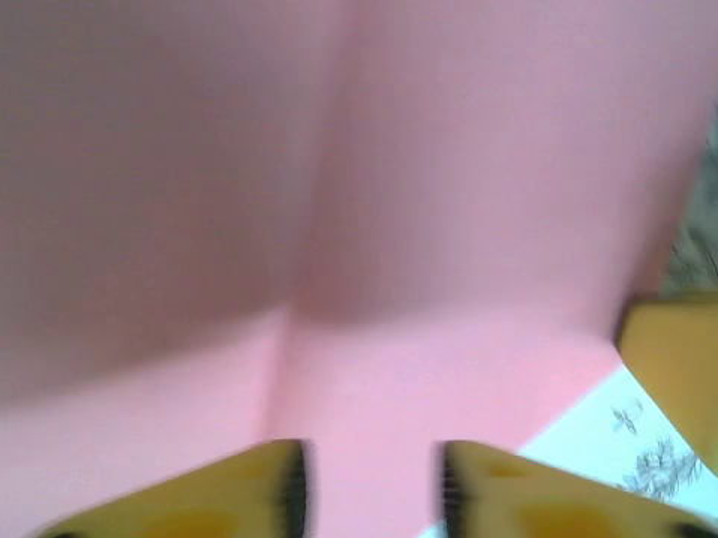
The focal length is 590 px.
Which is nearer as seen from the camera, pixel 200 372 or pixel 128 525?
pixel 128 525

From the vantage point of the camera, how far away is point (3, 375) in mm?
109

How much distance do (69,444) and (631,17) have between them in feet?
0.490

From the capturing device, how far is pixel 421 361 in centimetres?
13.5

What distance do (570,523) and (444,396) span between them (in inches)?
2.66

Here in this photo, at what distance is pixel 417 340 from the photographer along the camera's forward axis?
5.24 inches

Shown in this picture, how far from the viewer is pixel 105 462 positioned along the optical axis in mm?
120

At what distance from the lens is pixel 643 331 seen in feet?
0.460

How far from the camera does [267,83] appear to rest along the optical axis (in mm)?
109

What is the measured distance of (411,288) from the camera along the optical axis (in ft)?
0.424

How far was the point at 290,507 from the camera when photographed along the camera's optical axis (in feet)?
0.258

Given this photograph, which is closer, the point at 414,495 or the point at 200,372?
the point at 200,372

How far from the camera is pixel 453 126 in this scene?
0.122 meters

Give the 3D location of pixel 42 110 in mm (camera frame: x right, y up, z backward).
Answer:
(-54, 27, -99)

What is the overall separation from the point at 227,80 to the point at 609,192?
9.1 cm

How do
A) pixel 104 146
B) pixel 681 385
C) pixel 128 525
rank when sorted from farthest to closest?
pixel 681 385 → pixel 104 146 → pixel 128 525

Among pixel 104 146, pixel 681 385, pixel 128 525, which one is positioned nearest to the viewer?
pixel 128 525

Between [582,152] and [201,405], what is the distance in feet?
0.331

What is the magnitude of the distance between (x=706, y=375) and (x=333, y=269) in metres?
0.081

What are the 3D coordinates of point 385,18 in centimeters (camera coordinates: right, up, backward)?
(0.5, 4.9, -11.2)

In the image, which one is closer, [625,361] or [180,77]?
[180,77]

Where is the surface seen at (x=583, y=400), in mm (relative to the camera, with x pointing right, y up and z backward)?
(59, -34, -153)
